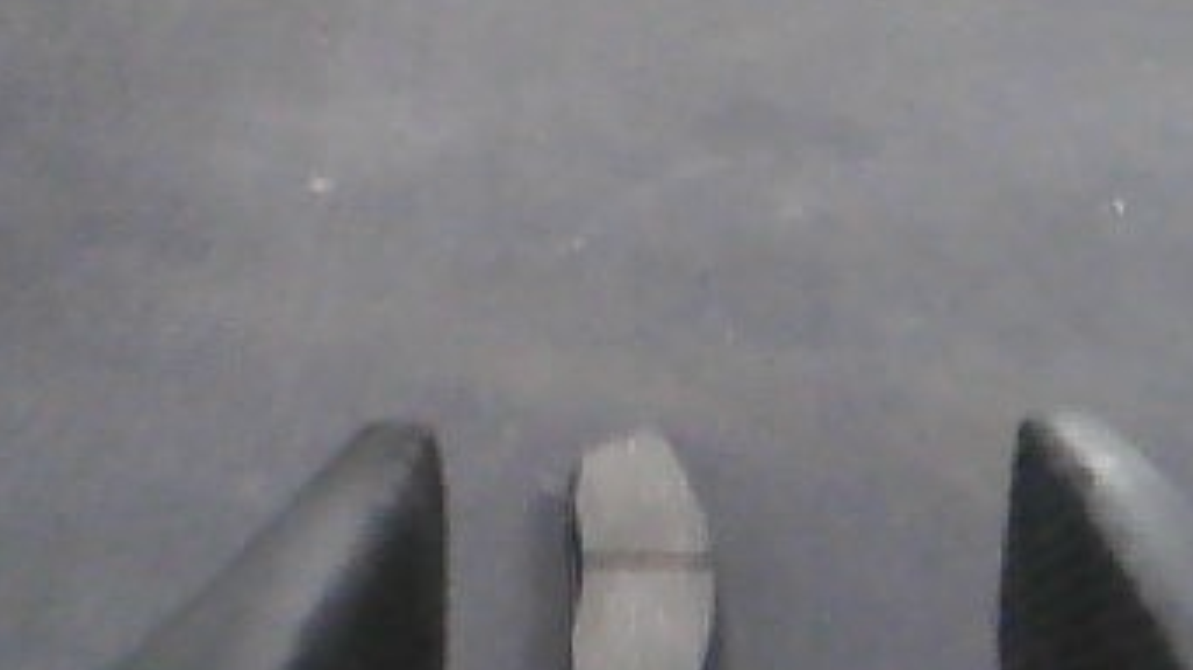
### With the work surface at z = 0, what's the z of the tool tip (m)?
The tips are 0.232 metres up.

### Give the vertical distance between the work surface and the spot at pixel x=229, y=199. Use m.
It's 0.000 metres up.

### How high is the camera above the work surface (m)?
It's 0.316 metres up.

